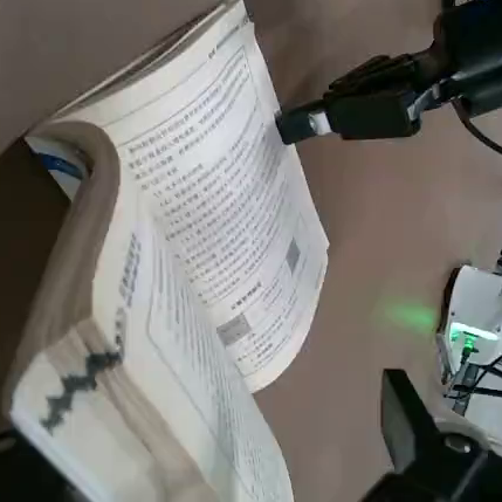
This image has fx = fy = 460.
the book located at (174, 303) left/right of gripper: left
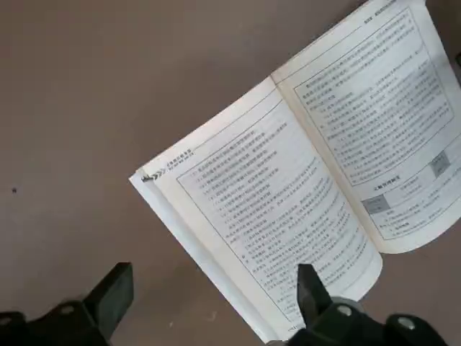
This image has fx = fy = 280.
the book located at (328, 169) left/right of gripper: right
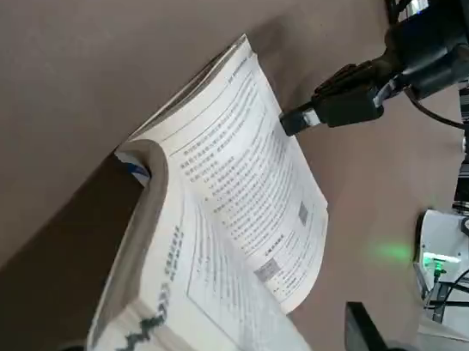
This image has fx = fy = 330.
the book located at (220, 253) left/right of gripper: left
